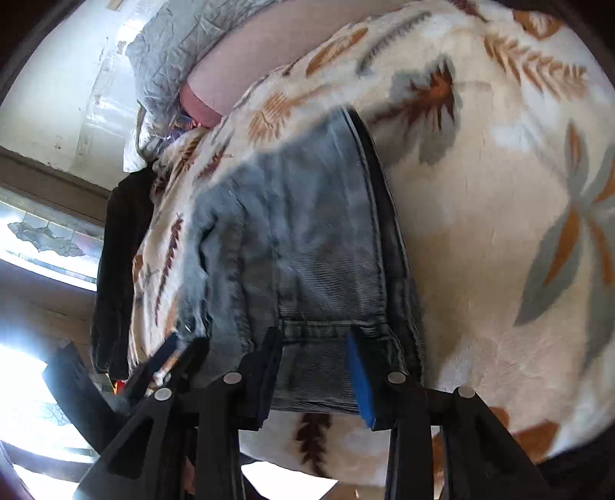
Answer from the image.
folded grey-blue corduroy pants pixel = (x=307, y=246)
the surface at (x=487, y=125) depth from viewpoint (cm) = 11
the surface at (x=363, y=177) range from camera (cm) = 13
